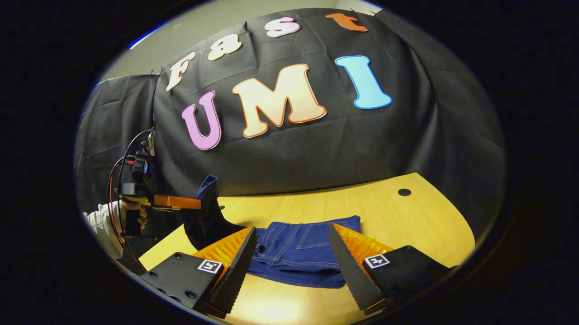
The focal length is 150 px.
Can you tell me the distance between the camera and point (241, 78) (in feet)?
1.781

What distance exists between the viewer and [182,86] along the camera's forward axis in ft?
1.905

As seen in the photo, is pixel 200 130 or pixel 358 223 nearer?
pixel 358 223

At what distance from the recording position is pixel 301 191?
71.3 centimetres

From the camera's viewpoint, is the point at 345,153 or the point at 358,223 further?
the point at 345,153

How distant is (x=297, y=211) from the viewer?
1.829 ft

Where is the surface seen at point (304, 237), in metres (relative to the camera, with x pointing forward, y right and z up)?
(0.335, 0.039, -0.213)

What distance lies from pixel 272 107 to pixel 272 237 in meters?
0.556

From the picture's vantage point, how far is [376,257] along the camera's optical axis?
6.2cm

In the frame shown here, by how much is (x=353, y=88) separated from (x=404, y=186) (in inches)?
20.07

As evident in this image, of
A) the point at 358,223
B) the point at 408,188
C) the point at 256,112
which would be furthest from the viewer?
the point at 256,112

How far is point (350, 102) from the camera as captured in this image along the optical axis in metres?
0.487

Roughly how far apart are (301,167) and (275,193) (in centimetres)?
23.4

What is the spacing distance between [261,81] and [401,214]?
0.805 meters

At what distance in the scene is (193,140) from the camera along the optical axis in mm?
700

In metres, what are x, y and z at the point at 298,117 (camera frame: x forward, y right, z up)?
(0.561, 0.035, 0.228)

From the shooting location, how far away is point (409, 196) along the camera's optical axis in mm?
393

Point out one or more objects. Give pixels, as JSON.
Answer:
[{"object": "folded jeans", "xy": [299, 253]}]
